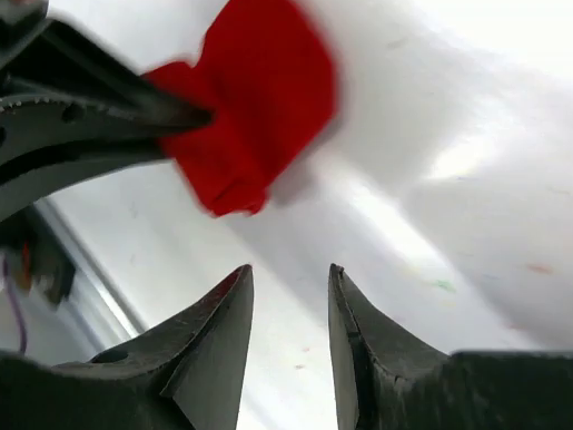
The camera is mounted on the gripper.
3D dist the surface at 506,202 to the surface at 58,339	47 cm
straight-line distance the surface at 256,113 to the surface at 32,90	10 cm
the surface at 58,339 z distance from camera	47 cm
